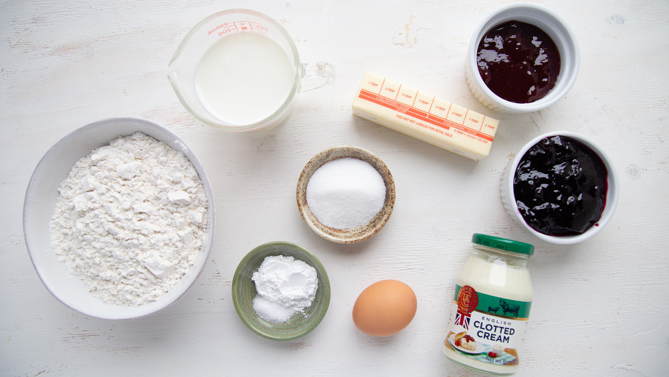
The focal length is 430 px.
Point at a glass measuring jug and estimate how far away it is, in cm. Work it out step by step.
Pixel: (242, 71)
Edge pixels: (168, 65), (333, 79)
Size in pixels = √((333 − 168)² + (79 − 65)²) = 166 px
Real size ≈ 13.0 cm
Depth = focal length × real size ÷ size in pixels = 430 × 13.0 ÷ 166 = 33.7 cm
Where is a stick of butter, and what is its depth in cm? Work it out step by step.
Pixel: (425, 116)
Edge pixels: (358, 91), (492, 142)
Size in pixels = √((492 − 358)² + (142 − 91)²) = 143 px
Real size ≈ 12.0 cm
Depth = focal length × real size ÷ size in pixels = 430 × 12.0 ÷ 143 = 36.1 cm
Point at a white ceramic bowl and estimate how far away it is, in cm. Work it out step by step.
Pixel: (49, 198)
Edge pixels: (93, 124), (98, 317)
Size in pixels = √((98 − 93)² + (317 − 124)²) = 193 px
Real size ≈ 14.9 cm
Depth = focal length × real size ÷ size in pixels = 430 × 14.9 ÷ 193 = 33.2 cm
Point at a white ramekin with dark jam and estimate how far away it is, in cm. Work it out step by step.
Pixel: (561, 187)
Edge pixels: (504, 174), (617, 199)
Size in pixels = √((617 − 504)² + (199 − 174)²) = 116 px
Real size ≈ 9.3 cm
Depth = focal length × real size ÷ size in pixels = 430 × 9.3 ÷ 116 = 34.5 cm
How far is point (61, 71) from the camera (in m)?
0.387
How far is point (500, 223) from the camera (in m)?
0.379
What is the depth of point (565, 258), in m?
0.382
